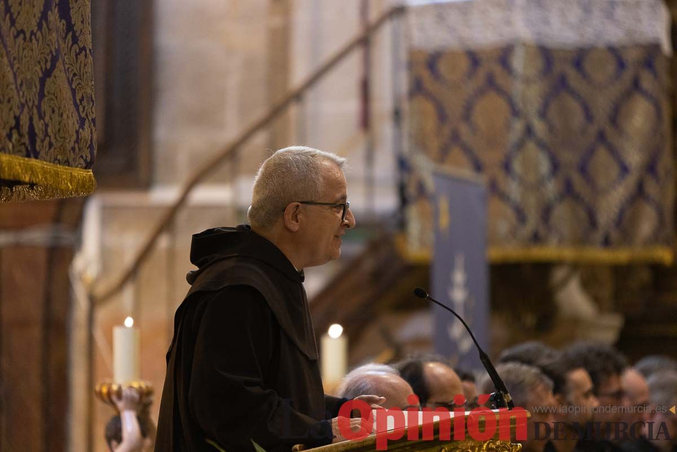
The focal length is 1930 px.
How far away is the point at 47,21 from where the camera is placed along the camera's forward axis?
4.59 m

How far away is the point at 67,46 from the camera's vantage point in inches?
189

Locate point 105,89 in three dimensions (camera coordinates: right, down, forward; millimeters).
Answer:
(-1980, -1156, 16344)

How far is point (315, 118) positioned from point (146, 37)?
166 cm

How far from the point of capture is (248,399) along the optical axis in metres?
4.37

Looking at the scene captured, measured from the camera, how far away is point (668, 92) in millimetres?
14687

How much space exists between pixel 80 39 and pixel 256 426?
1151mm

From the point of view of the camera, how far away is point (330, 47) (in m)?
16.4

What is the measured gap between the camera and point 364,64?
16.3 m

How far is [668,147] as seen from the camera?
1441cm

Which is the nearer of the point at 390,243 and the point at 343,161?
the point at 343,161

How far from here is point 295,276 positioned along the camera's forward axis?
5098 mm

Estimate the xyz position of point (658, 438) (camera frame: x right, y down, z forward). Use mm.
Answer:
(1319, 873, 7937)

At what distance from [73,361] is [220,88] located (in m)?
5.82

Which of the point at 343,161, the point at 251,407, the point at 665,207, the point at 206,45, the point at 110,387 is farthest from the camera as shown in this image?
the point at 206,45

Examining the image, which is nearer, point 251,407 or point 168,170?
point 251,407

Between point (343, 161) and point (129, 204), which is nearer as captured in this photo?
point (343, 161)

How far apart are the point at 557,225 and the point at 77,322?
157 inches

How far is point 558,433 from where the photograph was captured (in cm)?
697

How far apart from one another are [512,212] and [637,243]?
950 millimetres

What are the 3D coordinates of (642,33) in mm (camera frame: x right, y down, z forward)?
(2280, -1446, 14453)

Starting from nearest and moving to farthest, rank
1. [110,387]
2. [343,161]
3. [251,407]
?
[251,407] < [343,161] < [110,387]

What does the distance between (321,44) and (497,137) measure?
258cm
